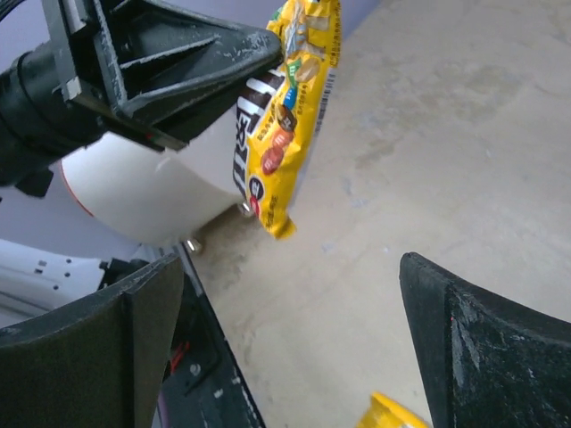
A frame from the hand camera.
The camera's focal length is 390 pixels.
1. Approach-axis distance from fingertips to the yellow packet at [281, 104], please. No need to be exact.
I'd say 0.07 m.
